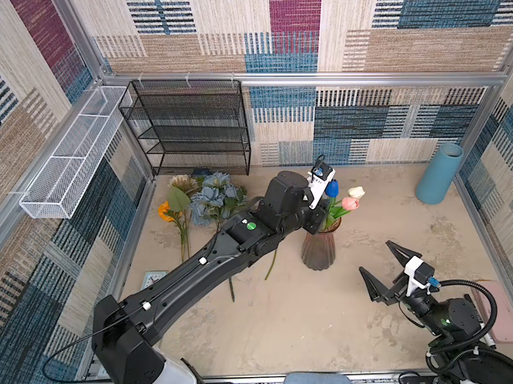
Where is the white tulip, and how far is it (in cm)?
(356, 192), 83.9 cm
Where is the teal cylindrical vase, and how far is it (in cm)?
(437, 183), 105.8 cm
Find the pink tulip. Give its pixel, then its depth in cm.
(348, 204), 74.9 cm
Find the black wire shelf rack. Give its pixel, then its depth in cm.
(178, 124), 112.3 cm
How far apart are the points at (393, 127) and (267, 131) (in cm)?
45.7
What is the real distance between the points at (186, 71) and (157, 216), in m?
0.481
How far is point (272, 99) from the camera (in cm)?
105.8
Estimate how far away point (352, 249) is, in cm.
101.3
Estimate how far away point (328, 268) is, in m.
0.959
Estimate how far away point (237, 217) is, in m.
0.540
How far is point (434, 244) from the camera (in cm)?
103.0
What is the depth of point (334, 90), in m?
1.041
